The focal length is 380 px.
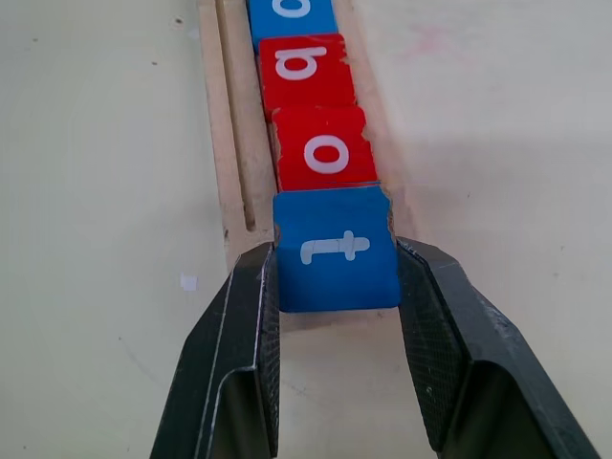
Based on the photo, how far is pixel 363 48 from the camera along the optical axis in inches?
5.53

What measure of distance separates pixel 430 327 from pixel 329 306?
0.029 meters

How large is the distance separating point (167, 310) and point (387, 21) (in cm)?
13.3

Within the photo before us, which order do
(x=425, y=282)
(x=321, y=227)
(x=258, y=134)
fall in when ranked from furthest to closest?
(x=258, y=134)
(x=321, y=227)
(x=425, y=282)

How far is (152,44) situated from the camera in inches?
5.53

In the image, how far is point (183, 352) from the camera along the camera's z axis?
0.206ft

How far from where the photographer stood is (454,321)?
0.063 meters

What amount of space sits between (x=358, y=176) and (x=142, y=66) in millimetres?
89

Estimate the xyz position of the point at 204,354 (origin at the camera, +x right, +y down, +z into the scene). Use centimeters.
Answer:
(-1.6, 2.1, 6.2)

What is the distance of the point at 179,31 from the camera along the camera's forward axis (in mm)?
142

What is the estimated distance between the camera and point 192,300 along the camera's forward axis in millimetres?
111

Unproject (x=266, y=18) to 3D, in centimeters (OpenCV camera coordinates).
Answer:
(-1.3, -7.9, 14.0)

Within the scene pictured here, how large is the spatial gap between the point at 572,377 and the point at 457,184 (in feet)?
0.217

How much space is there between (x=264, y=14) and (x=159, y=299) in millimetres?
109

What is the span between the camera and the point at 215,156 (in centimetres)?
12.2

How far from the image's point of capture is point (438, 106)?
135 mm

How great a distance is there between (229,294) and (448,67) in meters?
0.123

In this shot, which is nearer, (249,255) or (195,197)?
(249,255)

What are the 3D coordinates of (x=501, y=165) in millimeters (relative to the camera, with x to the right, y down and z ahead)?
(69, -22, 130)

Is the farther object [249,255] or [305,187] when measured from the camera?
[305,187]

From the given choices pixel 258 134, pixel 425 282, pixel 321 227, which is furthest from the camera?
pixel 258 134

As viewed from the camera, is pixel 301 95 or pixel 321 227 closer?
pixel 321 227

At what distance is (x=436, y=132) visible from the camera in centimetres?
13.1
